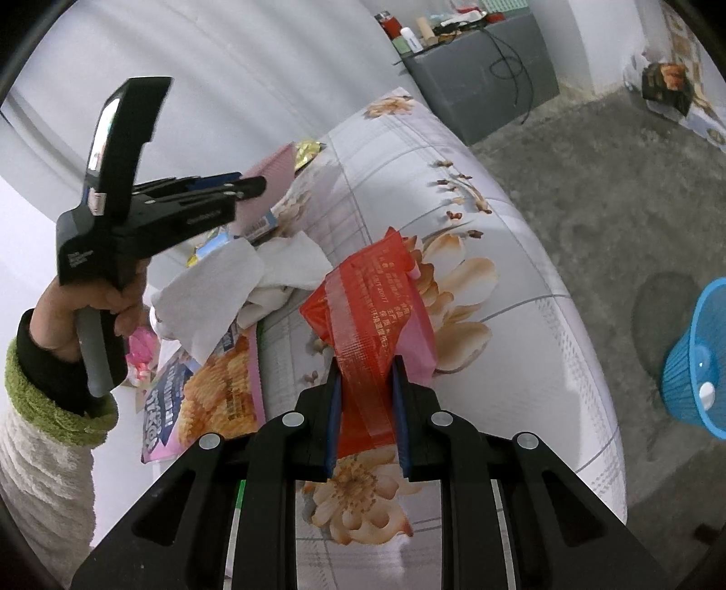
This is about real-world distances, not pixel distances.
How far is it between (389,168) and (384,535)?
0.312 metres

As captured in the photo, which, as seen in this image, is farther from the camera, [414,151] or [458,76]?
[458,76]

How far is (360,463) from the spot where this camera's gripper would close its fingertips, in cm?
6.3

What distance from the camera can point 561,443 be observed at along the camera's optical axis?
0.321 ft

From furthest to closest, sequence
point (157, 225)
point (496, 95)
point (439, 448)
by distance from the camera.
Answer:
point (496, 95) > point (157, 225) > point (439, 448)

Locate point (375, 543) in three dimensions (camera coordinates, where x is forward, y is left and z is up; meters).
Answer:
(0.120, -0.004, -0.142)

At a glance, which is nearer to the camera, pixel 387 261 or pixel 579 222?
pixel 387 261

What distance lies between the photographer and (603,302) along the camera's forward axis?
45.8 centimetres

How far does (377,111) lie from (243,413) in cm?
43.3

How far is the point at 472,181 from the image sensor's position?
0.678ft

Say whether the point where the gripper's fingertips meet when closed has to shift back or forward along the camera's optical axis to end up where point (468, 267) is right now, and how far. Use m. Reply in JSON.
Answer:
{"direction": "forward", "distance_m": 0.039}

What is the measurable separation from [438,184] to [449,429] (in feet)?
0.668

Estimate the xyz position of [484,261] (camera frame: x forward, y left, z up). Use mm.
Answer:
(163, -73, 28)

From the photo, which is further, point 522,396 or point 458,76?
point 458,76

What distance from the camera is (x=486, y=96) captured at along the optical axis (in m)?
0.708

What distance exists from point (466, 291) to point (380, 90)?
3.166ft

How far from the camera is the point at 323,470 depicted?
65 millimetres

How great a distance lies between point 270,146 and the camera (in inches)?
33.81

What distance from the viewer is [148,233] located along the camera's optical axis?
0.352 feet

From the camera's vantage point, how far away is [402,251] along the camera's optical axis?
0.136 m

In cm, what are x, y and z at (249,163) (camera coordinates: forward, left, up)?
(88.8, 45.8, 54.4)

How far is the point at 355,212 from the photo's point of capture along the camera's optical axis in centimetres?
26.6

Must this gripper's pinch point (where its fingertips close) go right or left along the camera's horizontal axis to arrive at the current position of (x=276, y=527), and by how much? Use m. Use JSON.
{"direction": "left", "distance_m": 0.020}

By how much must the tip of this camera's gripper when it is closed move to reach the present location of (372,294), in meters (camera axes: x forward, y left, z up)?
(-0.006, 0.000, 0.042)

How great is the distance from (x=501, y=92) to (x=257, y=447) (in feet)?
3.757

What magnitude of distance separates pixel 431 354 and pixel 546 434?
73mm

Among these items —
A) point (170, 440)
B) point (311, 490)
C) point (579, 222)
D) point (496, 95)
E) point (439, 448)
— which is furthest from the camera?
point (496, 95)
